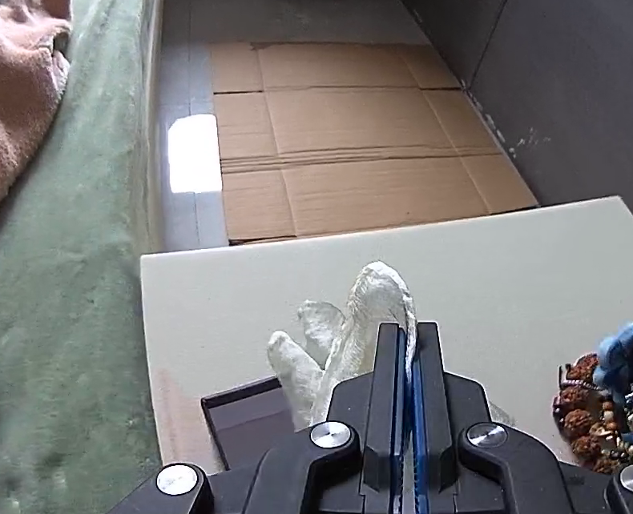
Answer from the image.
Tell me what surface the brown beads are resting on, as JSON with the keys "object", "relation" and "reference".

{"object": "brown beads", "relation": "on", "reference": "pale tabletop"}

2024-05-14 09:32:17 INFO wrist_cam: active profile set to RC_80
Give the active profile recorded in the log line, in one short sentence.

The active profile is RC_80.

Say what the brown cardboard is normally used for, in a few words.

Making boxes for packing

Please report the distance between the lens and the bed at (x=78, y=150). I need it in mm. No need to be exact. Return JSON.

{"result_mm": 381}

Tell which is farther away: the point at (x=178, y=234) or the point at (x=34, y=186). Return JSON.

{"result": "point at (x=178, y=234)"}

Would you say the point at (x=352, y=335) or the dark box at (x=247, y=417) is farther from the camera? Return JSON.

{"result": "dark box"}

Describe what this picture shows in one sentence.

A black gripper holds a crumpled white glove-like item over a pale tabletop with a dark tray-like object and some beads on it, with flattened cardboard on the floor beyond and a green surface to the left.

